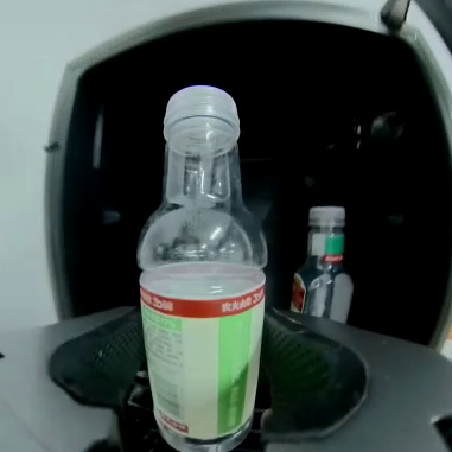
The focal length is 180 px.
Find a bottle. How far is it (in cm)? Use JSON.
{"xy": [202, 248], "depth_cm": 6.4}
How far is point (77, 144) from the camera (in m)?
0.143
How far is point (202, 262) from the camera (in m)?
0.063
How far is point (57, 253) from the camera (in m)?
0.136
